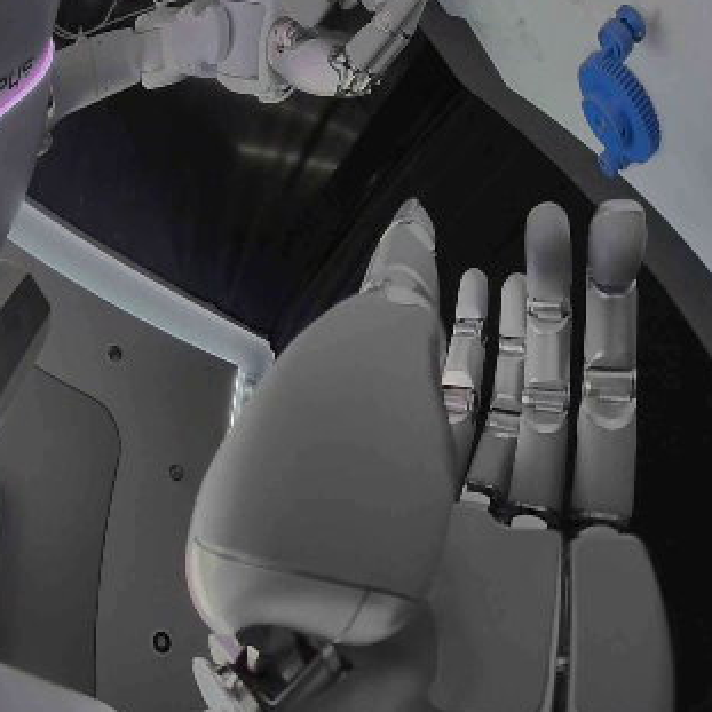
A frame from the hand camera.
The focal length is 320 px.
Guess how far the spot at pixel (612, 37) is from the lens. 6cm
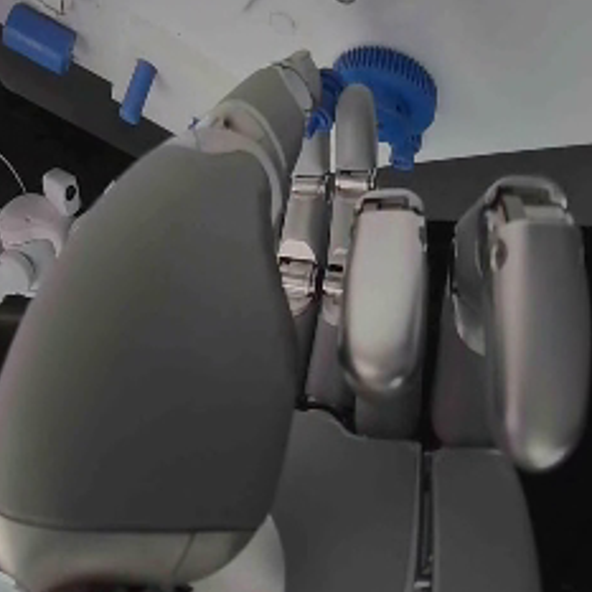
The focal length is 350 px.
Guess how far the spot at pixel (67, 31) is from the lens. 20cm
